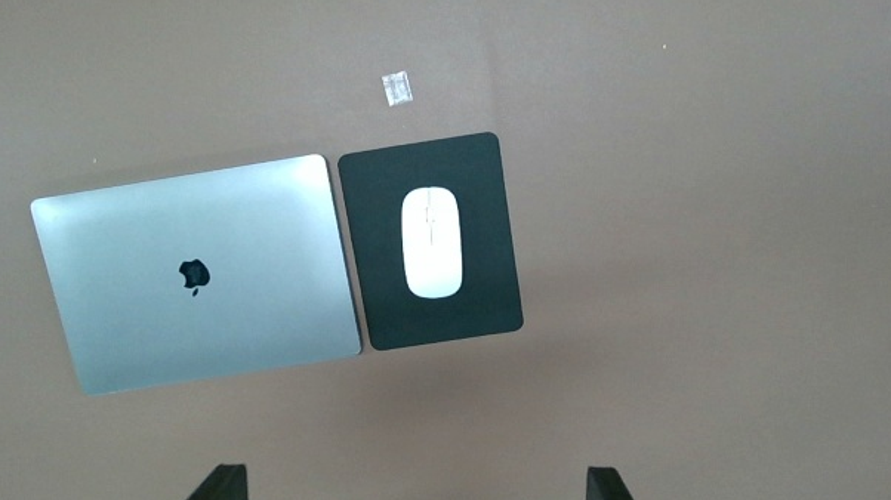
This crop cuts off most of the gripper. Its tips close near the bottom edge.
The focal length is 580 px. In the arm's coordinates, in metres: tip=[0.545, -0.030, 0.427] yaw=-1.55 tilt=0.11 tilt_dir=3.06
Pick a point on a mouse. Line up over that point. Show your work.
Mouse: pixel (434, 243)
Going straight down, the gripper lands at: (448, 245)
Offset right in the picture: about -0.014 m
Offset up in the picture: about 0.002 m
Picture right, in the arm's axes = (cos(yaw), sin(yaw)) = (cos(-1.55), sin(-1.55)) = (0.021, -1.000)
Picture up, in the arm's axes = (-sin(yaw), cos(yaw)) = (1.000, 0.021)
Move = offset right * picture right + offset up * picture up = -0.014 * (0.021, -1.000) + 0.002 * (1.000, 0.021) = (0.002, 0.014) m
New position = tip + move = (0.545, -0.030) + (0.002, 0.014) = (0.547, -0.016) m
Distance to move = sqrt(0.002^2 + 0.014^2) = 0.014 m
Lined up already (within 0.02 m)? 0.014 < 0.02, so yes
